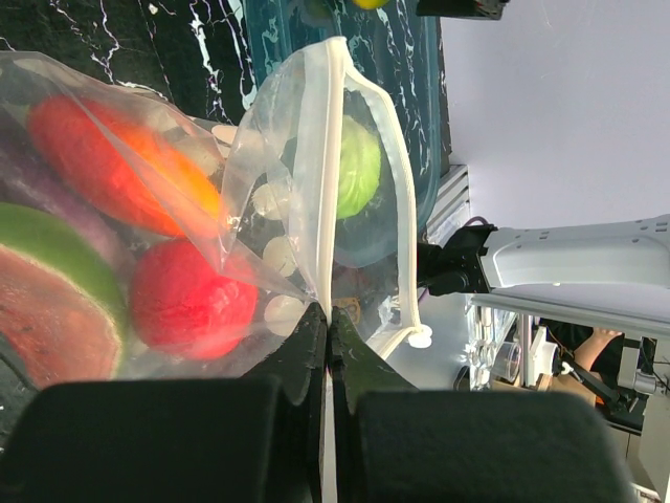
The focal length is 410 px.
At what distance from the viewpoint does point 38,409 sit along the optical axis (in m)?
0.03

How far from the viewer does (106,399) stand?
0.110ft

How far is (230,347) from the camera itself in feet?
0.82

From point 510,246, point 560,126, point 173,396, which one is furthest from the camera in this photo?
point 560,126

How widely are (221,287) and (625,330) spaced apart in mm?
803

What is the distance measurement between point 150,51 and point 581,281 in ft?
1.49

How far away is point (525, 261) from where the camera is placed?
45.7cm

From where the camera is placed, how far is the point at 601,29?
58.7 centimetres

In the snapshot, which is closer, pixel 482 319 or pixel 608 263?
pixel 608 263

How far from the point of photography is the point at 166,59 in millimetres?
304

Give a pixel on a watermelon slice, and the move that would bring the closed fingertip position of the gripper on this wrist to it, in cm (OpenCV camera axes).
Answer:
(52, 314), offset (-14.5, 1.1, 5.9)

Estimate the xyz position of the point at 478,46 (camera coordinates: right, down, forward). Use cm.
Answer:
(24.0, -35.2, 68.3)

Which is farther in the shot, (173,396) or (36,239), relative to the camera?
(36,239)

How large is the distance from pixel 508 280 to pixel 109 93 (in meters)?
0.43

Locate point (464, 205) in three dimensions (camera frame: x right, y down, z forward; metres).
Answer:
(0.258, -0.100, 0.824)

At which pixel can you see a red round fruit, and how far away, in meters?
(195, 298), 0.235 meters

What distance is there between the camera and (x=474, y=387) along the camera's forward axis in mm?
967

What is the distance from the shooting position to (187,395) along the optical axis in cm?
3.4

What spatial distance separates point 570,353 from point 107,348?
1.54 m
